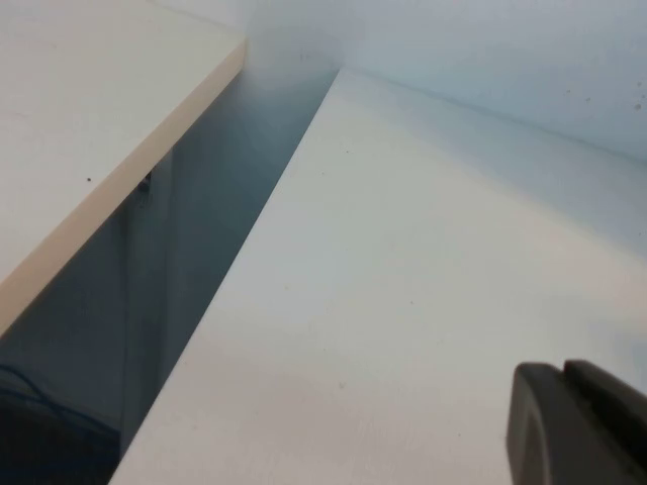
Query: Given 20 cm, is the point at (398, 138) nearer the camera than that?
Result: Nope.
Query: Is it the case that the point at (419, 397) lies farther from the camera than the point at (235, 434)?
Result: Yep.
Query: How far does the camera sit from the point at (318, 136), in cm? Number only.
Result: 47.6
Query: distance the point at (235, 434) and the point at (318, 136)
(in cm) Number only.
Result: 27.5
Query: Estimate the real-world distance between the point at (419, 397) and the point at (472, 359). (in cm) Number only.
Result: 4.7
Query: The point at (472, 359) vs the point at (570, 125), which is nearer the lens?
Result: point at (472, 359)
